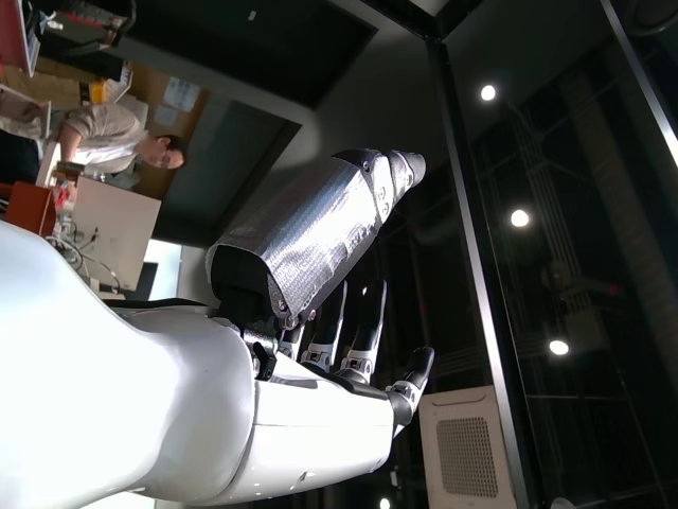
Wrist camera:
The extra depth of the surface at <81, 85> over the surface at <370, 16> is 1.9 feet.
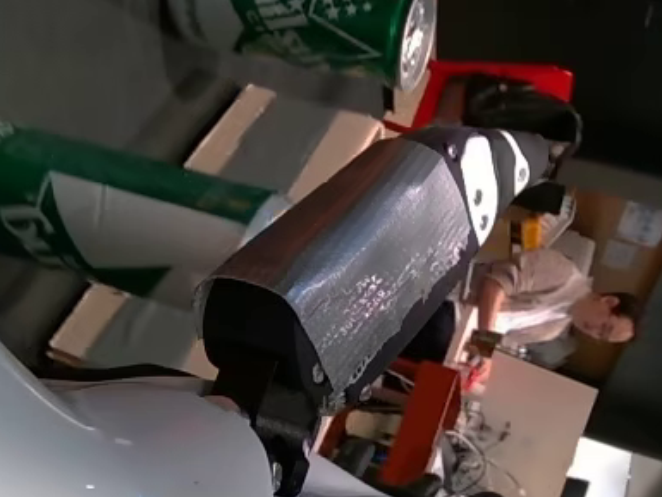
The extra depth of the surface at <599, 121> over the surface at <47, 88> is 10.8 feet.
